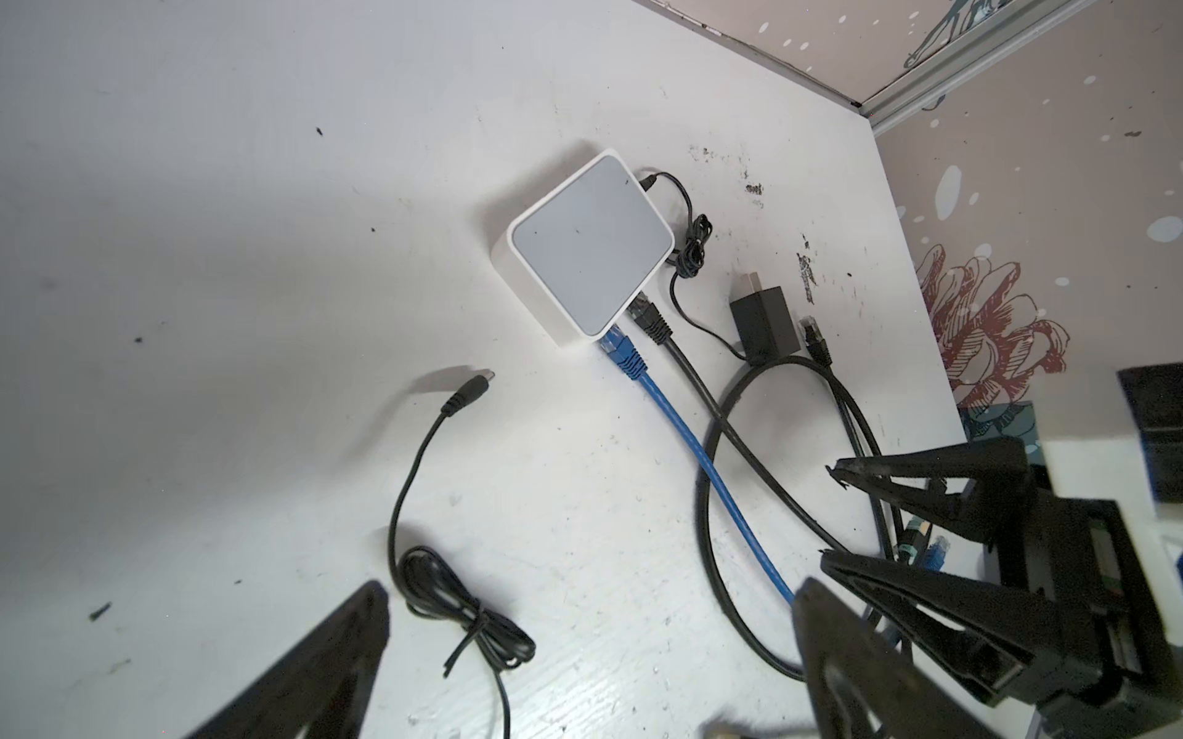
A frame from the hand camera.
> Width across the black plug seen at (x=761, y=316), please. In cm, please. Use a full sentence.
Edge to edge, the black plug seen at (x=761, y=316) spans 3.7 cm.
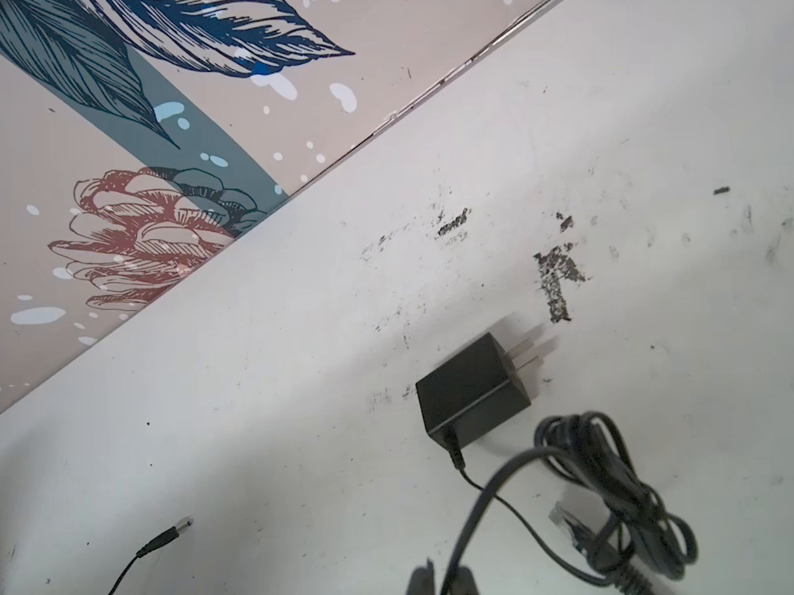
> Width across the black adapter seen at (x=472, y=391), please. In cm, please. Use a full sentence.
Edge to edge, the black adapter seen at (x=472, y=391) spans 5.2 cm.
